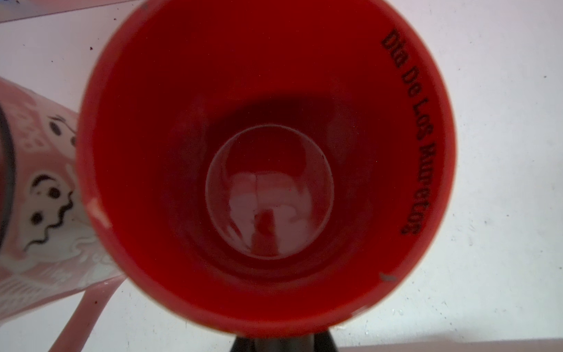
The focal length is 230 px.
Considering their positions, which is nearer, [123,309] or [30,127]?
[30,127]

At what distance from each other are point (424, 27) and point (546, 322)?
0.23 meters

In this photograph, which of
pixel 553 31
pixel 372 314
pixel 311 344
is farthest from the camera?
pixel 553 31

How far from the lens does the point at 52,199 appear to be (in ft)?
0.24

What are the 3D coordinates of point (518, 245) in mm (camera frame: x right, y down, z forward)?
(174, 48, 168)

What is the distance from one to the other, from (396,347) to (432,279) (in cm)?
5.2

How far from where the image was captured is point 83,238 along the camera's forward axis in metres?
0.09

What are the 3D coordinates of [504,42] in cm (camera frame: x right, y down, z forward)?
(18.2, -10.2, 18.9)

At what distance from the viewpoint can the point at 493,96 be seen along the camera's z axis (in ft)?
0.60

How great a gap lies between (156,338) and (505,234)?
0.876 feet

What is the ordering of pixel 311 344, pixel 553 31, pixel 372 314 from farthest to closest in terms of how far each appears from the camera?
pixel 553 31 > pixel 372 314 > pixel 311 344

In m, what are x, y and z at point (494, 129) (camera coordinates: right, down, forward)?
(0.166, -0.033, 0.180)

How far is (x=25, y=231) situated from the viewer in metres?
0.07

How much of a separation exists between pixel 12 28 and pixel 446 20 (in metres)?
0.37

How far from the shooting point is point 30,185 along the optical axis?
6.7cm

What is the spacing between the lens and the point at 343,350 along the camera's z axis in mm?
162

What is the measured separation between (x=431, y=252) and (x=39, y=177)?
0.706ft

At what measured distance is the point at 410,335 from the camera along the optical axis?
163mm

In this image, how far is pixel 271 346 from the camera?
0.214ft

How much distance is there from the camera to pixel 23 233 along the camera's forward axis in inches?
2.62

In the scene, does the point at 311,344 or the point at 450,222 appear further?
the point at 450,222

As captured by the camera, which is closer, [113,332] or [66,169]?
[66,169]

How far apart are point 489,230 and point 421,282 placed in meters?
0.06
